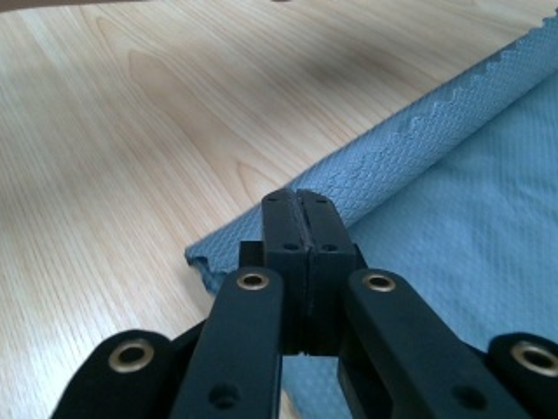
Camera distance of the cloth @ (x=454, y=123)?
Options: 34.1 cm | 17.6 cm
17.6 cm
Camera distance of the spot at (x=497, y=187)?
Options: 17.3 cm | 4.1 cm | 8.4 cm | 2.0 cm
17.3 cm
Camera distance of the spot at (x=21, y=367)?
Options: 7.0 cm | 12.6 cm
12.6 cm
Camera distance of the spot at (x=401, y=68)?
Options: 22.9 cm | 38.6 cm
22.9 cm
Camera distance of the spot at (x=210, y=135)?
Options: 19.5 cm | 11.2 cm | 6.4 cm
19.5 cm
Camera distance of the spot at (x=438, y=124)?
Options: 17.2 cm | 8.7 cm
17.2 cm
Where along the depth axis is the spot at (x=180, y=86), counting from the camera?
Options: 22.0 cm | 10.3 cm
22.0 cm
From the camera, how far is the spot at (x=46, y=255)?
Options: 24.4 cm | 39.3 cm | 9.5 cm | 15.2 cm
15.2 cm
